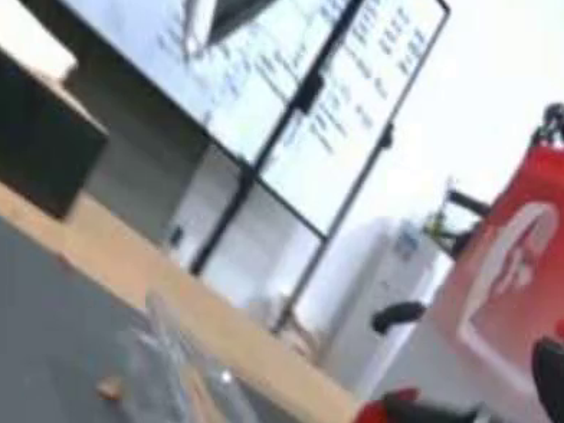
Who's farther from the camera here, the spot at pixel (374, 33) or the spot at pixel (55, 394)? The farther one is the spot at pixel (374, 33).
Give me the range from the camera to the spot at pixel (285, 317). It's about 307 centimetres away.
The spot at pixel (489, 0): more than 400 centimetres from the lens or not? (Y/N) N
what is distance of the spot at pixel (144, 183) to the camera It's about 293 centimetres away.
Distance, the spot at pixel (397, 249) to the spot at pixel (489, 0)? 85 centimetres
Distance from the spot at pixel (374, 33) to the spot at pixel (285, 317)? It's about 94 centimetres.
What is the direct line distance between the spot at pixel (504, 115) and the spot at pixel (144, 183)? approx 155 centimetres
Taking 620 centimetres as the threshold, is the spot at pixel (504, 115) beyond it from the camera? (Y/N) N
